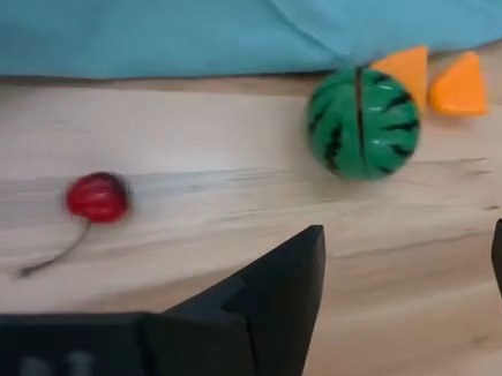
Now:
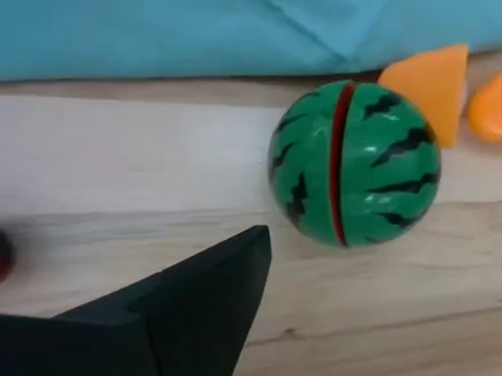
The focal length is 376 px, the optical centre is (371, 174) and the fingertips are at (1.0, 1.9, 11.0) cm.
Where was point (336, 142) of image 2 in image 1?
[356, 102]
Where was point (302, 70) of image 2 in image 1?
[313, 67]
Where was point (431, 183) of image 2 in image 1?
[417, 128]
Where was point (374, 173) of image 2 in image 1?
[383, 117]
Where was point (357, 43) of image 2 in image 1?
[350, 47]
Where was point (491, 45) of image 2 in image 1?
[438, 48]
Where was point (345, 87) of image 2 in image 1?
[356, 69]
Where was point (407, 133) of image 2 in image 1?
[398, 96]
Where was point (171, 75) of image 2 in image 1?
[222, 72]
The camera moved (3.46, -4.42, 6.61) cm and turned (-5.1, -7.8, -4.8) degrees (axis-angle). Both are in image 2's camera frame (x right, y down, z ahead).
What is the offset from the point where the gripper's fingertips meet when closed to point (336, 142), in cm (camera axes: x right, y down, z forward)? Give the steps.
Same point in image 1: (356, 102)
Lens distortion: small
With the camera's turn undone = (356, 102) rotated by (5.1, 7.8, 4.8) degrees = (415, 67)
Shift in x = 415 − 336 = 79 px
Pixels from centre = 415 − 371 = 44 px
Depth = (focal length × move right − pixels from centre × move ahead) / shift = (376 × 3.46 − 44 × 6.61) / 79 = (1300.96 − 290.84) / 79 = 1010.12 / 79 = 12.8 cm
Right of the camera = (x − centre x) × depth / focal length = (336 − 371) × 12.8 / 376 = -1.2 cm
Down from the camera = (y − centre y) × depth / focal length = (142 − 174) × 12.8 / 376 = -1.1 cm
Offset = (right, down, depth) − fingertips = (-1.2, -1.1, 12.8) − (1.0, 1.9, 11.0) = (-2.2, -3.0, 1.8) cm
Is that point where the fingertips would close? no
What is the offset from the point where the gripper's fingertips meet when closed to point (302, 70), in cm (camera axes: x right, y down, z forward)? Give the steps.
Same point in image 1: (313, 67)
Lens distortion: small
With the camera's turn undone = (313, 67) rotated by (5.1, 7.8, 4.8) degrees = (374, 29)
Shift in x = 374 − 302 = 72 px
Pixels from centre = 374 − 371 = 3 px
Depth = (focal length × move right − pixels from centre × move ahead) / shift = (376 × 3.46 − 3 × 6.61) / 72 = (1300.96 − 19.83) / 72 = 1281.13 / 72 = 17.8 cm
Right of the camera = (x − centre x) × depth / focal length = (302 − 371) × 17.8 / 376 = -3.3 cm
Down from the camera = (y − centre y) × depth / focal length = (70 − 174) × 17.8 / 376 = -4.9 cm
Offset = (right, down, depth) − fingertips = (-3.3, -4.9, 17.8) − (1.0, 1.9, 11.0) = (-4.3, -6.8, 6.8) cm
Is that point where the fingertips would close? no
